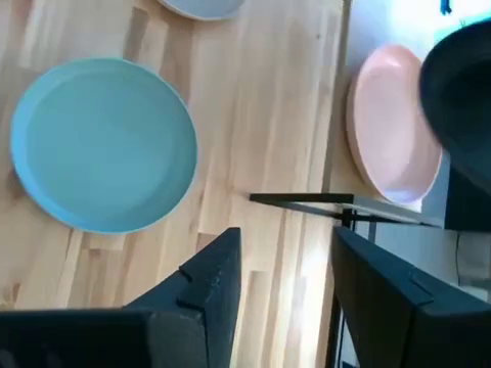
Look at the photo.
> Do the gripper's fingertips sit within 0.21 m of the pale blue-green plate at (104, 134), measured in a straight line? (yes/no)
No
> Quick one: left or right to back the gripper off from the pink plate at (395, 148)?
Left
> If the gripper moves 0.66 m forward, will its fingertips undershoot the pink plate at (395, 148)? (yes/no)
No
